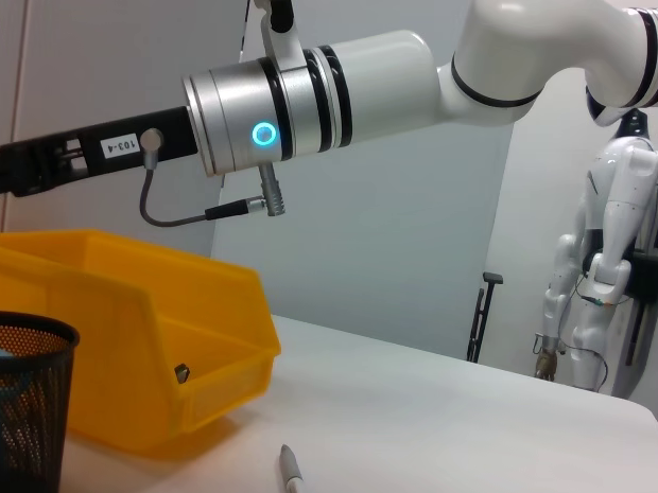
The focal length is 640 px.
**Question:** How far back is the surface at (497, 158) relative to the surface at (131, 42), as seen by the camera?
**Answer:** about 0.255m

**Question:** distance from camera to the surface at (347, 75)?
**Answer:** about 0.393m

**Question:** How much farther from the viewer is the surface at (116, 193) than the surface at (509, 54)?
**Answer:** about 0.303m

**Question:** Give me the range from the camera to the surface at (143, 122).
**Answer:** about 0.390m

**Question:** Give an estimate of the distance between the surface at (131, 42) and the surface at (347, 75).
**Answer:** about 0.355m

